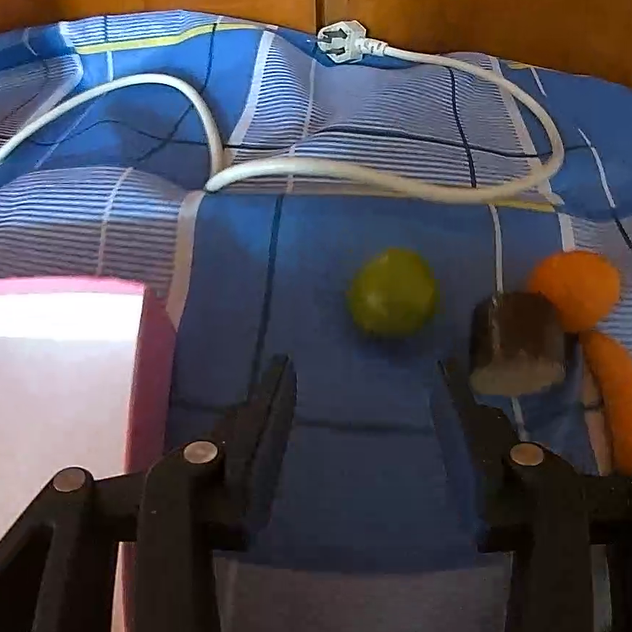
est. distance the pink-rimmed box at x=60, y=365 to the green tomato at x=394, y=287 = 13.1 cm
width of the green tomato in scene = 3.2 cm
